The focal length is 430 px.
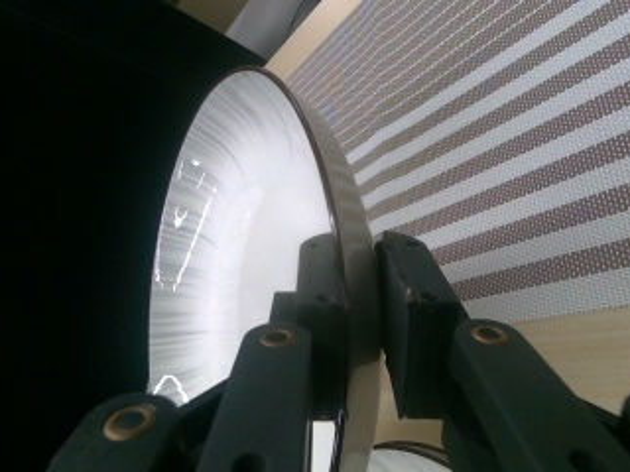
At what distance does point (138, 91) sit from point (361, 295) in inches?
59.86

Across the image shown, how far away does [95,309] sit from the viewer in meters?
1.380

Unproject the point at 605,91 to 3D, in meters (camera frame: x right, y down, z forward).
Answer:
(0.132, -0.066, 0.191)

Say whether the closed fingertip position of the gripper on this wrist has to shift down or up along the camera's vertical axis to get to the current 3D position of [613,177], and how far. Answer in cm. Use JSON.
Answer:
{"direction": "up", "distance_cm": 3.1}

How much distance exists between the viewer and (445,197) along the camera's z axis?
0.253 m

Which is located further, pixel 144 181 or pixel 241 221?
pixel 144 181

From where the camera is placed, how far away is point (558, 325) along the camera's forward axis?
185 mm

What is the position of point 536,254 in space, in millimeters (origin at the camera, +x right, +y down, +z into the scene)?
(105, 9, 200)

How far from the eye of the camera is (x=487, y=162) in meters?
0.234

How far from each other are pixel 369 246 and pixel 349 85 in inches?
11.86

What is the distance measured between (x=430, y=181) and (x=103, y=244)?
136.8 centimetres

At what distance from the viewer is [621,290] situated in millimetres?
168

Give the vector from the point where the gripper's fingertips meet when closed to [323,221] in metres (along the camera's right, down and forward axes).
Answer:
(-0.007, -0.012, 0.050)

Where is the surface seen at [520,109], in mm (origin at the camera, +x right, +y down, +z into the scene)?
(109, -67, 224)

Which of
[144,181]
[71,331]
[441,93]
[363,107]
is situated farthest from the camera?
[144,181]

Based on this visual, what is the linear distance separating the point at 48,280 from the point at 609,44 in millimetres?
1489

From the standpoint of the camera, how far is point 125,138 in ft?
4.719

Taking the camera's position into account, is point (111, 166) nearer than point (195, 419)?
No

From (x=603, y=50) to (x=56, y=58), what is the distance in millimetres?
1514

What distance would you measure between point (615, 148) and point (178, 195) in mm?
208

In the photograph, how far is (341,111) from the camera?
0.367m

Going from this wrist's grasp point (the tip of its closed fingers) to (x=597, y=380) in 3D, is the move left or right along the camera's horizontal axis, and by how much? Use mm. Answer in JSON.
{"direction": "right", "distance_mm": 102}

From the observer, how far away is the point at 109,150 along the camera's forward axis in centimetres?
141.4

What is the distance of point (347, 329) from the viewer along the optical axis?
3.08 inches

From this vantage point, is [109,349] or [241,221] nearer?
[241,221]

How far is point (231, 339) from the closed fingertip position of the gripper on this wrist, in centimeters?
12.3

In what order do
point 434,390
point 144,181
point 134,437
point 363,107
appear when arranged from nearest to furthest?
1. point 134,437
2. point 434,390
3. point 363,107
4. point 144,181
